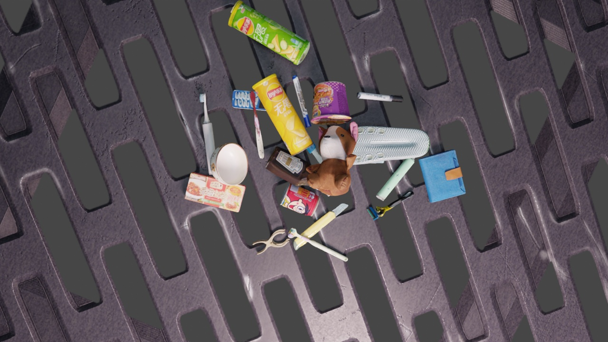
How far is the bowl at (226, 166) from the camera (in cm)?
116.7
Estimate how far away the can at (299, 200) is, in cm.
119.4
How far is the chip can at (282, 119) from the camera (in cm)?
115.8
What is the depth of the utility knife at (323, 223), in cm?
122.7
